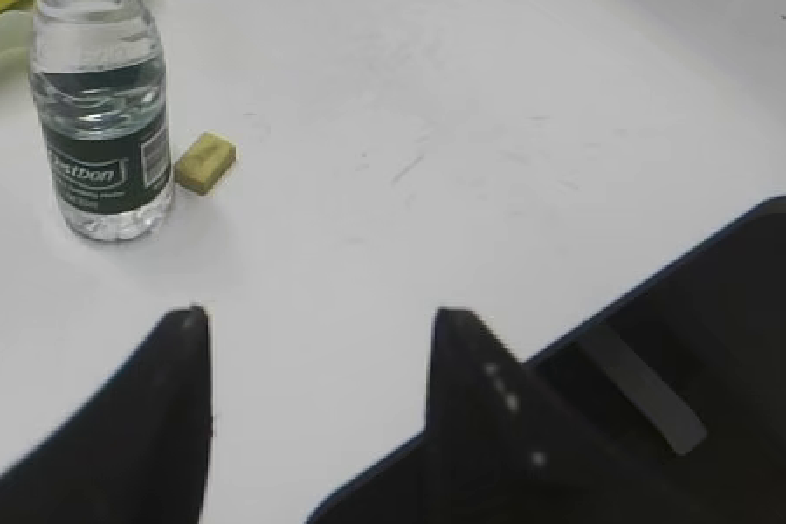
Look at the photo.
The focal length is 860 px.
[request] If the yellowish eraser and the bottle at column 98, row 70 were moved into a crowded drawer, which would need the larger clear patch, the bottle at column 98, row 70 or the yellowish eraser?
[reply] the bottle
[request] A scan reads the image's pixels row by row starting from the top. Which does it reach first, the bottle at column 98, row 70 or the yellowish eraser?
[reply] the bottle
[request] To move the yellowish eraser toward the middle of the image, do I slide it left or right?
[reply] right
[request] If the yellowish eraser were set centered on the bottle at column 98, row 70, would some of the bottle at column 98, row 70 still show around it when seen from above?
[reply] yes
